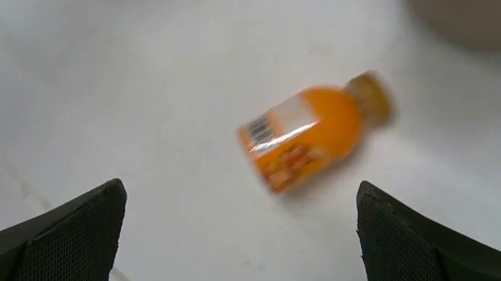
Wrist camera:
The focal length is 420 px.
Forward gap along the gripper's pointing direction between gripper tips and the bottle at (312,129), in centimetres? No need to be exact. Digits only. 12
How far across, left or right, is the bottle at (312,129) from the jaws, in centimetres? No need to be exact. right: 5
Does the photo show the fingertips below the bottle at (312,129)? yes
